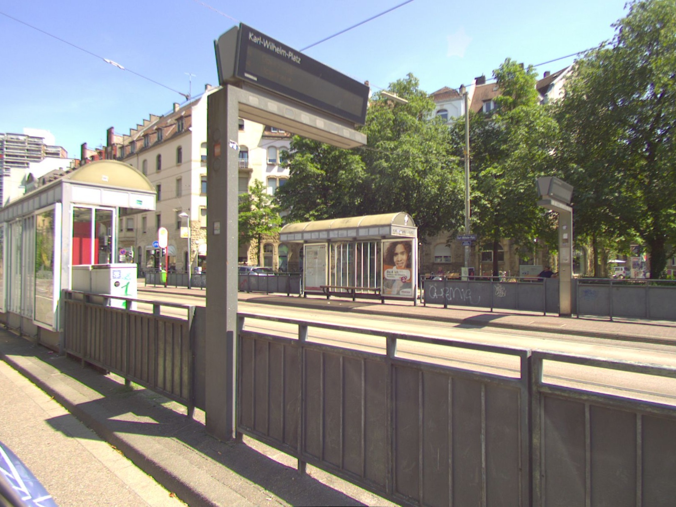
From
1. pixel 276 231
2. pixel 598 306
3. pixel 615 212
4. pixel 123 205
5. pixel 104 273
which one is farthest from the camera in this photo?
pixel 276 231

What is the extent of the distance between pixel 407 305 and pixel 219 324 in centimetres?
609

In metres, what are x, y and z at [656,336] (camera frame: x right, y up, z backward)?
(5.87, -1.49, -7.71)

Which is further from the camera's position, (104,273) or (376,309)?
(376,309)

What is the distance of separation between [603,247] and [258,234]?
3003 centimetres

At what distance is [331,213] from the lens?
26.8 m

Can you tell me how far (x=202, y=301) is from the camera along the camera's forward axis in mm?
18014

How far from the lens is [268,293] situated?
1836 centimetres

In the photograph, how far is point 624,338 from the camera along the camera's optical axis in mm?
7960

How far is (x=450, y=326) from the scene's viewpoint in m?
10.1

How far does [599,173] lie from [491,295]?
9966 millimetres

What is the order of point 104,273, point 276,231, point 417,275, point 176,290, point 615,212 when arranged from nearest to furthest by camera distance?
point 104,273
point 417,275
point 615,212
point 176,290
point 276,231

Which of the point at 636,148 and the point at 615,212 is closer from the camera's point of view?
the point at 636,148

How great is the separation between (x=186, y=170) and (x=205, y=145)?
44.8 m

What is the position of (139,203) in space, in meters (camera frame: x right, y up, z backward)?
(-3.33, 0.81, -7.09)

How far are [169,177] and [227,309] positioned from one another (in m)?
37.9

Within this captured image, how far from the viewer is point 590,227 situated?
18.8m

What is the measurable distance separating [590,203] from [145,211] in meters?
15.9

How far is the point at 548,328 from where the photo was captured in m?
8.90

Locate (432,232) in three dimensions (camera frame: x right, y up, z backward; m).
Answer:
(6.77, 1.45, -30.05)

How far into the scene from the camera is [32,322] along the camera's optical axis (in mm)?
7296

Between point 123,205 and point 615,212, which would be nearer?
point 123,205

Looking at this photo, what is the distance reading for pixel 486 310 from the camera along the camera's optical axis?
12204 mm
